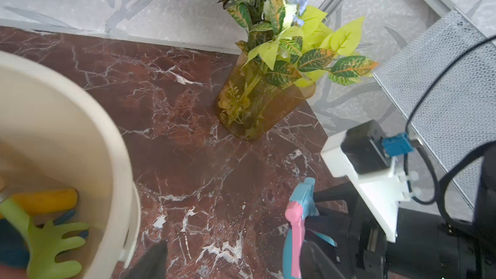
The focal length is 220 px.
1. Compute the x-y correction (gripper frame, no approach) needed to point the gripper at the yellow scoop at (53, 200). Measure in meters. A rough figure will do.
0.20 metres left; 0.09 metres down
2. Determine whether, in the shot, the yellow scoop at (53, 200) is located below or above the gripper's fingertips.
Above
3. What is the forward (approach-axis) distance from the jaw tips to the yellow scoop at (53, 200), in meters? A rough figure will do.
Approximately 0.13 metres
